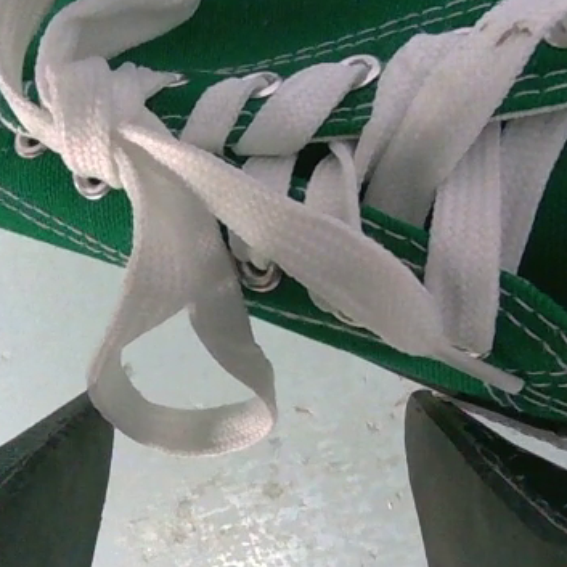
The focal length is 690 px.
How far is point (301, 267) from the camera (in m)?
0.094
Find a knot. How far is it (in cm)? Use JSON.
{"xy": [93, 95], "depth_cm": 10.3}
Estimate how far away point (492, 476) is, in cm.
9.5
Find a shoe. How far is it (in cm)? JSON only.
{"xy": [534, 159], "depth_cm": 9.9}
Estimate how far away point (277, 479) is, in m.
0.188
